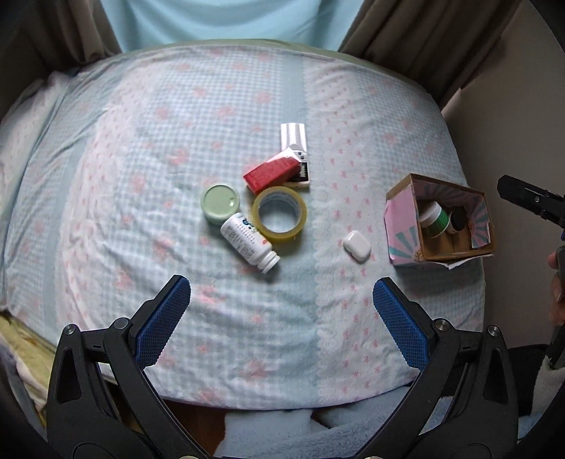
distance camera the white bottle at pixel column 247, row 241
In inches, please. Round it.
Looks like 14 in.
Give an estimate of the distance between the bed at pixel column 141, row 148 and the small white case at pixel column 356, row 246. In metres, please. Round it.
It comes to 0.52 m.
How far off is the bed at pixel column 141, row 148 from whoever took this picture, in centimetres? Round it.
I'd say 41 cm.
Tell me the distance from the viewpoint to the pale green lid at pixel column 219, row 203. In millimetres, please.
364 mm or so.
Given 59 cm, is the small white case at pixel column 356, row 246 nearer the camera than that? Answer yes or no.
Yes.
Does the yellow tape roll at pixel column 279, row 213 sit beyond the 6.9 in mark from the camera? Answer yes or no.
Yes.
